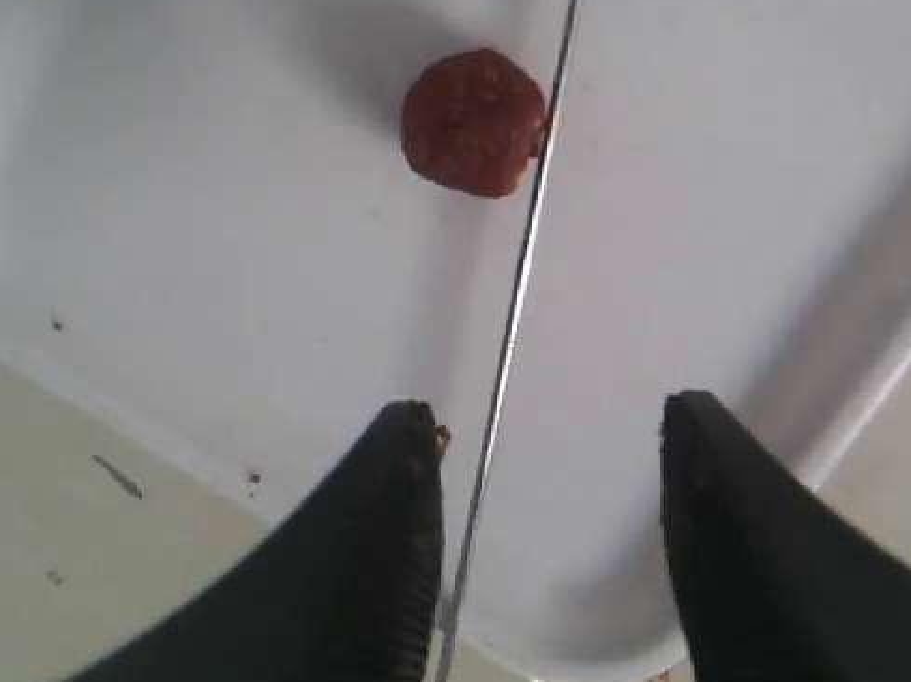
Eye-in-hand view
### Want the tray seen at 857,34 closer to the image centre? Push it from which side, left or right? Answer in JSON.
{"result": "right"}

### Counting pixel columns from the left edge, does the tray seen at 857,34 come after the middle column? Answer in JSON.
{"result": "yes"}

